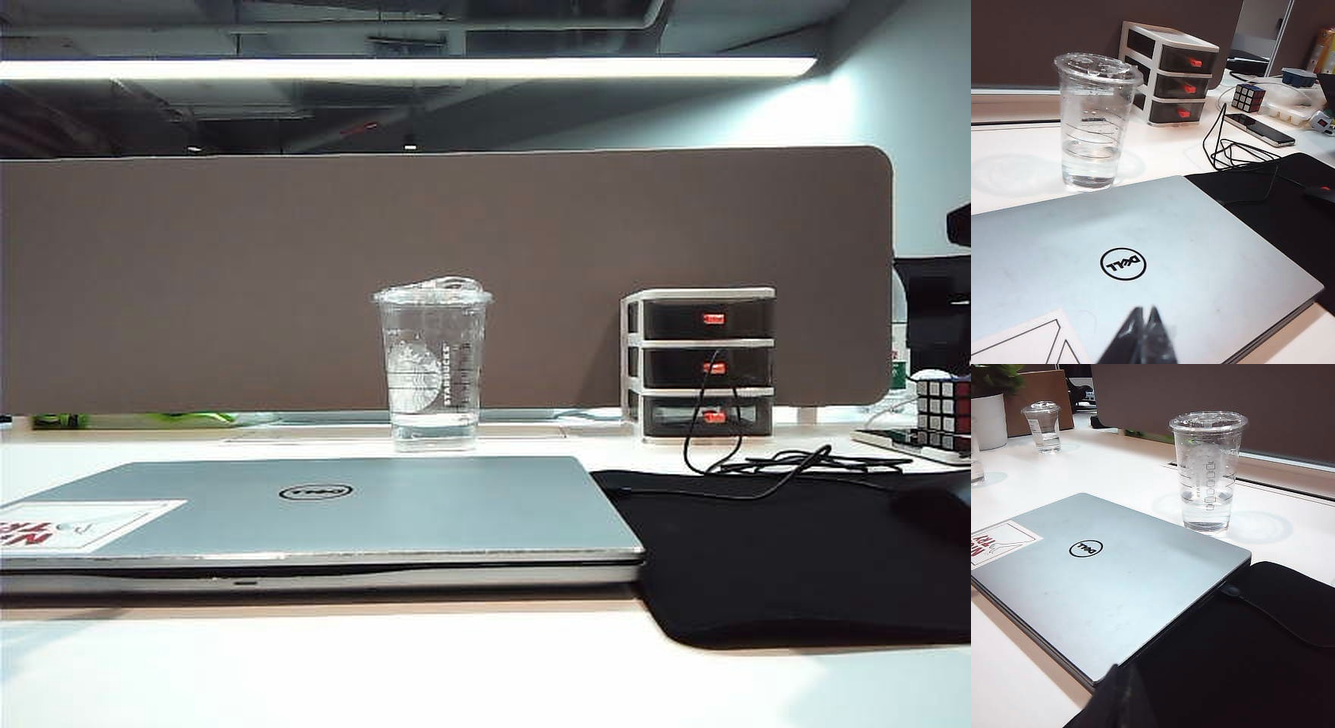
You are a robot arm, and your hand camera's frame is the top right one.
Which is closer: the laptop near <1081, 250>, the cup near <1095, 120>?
The laptop.
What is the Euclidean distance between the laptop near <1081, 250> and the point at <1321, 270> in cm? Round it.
~25cm.
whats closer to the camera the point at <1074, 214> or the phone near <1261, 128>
The point at <1074, 214>.
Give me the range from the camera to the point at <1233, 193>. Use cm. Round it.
~48cm.
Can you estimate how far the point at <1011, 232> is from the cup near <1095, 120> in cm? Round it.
~14cm.
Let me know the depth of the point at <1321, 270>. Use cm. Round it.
~36cm.
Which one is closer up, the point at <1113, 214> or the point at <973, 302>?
The point at <973, 302>.
